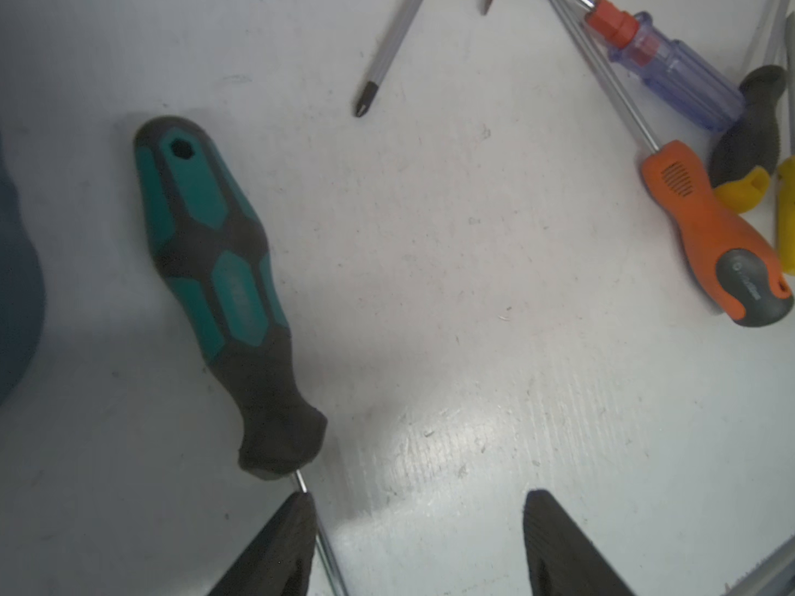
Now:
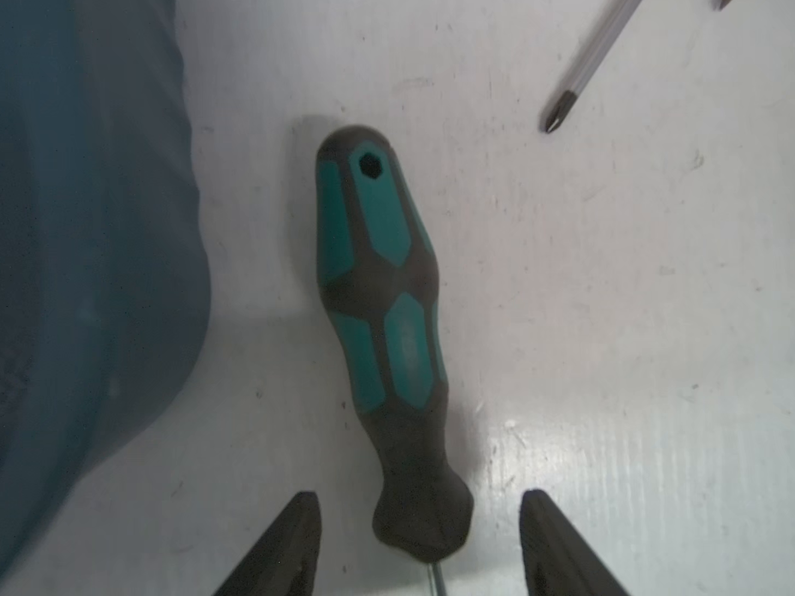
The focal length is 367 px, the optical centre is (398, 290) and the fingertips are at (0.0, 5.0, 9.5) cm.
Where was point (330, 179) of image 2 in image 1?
[146, 162]
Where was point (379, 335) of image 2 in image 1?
[209, 289]
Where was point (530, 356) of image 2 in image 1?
[372, 303]
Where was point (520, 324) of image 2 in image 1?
[359, 278]
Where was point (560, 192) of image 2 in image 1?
[378, 165]
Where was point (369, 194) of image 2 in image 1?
[182, 172]
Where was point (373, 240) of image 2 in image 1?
[190, 209]
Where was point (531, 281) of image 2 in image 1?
[364, 241]
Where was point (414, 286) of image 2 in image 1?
[237, 246]
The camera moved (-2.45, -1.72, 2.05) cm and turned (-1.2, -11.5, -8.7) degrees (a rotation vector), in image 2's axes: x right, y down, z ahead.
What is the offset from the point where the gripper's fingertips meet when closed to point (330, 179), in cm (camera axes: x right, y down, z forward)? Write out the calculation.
Same point in image 1: (146, 162)
Lens distortion: small
With the camera's turn undone = (146, 162) rotated by (1.2, 11.5, 8.7) degrees = (260, 139)
Shift in x = 260 - 330 = -70 px
Pixels from centre = 260 - 398 = -138 px
Depth = (focal length * move right - pixels from centre * move ahead) / shift = (367 * (-2.45) - (-138) * 2.05) / (-70) = (-899.15 - (-282.9)) / (-70) = -616.25 / (-70) = 8.8 cm
Right of the camera: about -1.6 cm
Down from the camera: about -2.5 cm
From the fingertips = (right, down, depth) - fingertips = (-1.6, -2.5, 8.8) - (0.0, 5.0, 9.5) = (-1.6, -7.5, -0.7) cm
Between the fingers? no
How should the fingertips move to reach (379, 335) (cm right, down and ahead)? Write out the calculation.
Same point in image 1: (209, 289)
Lens distortion: small
With the camera's turn undone = (209, 289) rotated by (1.2, 11.5, 8.7) degrees = (297, 261)
Shift in x = 297 - 379 = -82 px
Pixels from centre = 297 - 398 = -101 px
Depth = (focal length * move right - pixels from centre * move ahead) / shift = (367 * (-2.45) - (-101) * 2.05) / (-82) = (-899.15 - (-207.05)) / (-82) = -692.1 / (-82) = 8.4 cm
Right of the camera = (x - centre x) * depth / focal length = (379 - 398) * 8.4 / 367 = -0.4 cm
Down from the camera = (y - centre y) * depth / focal length = (335 - 290) * 8.4 / 367 = 1.0 cm
From the fingertips = (right, down, depth) - fingertips = (-0.4, 1.0, 8.4) - (0.0, 5.0, 9.5) = (-0.4, -4.0, -1.1) cm
Between the fingers? no
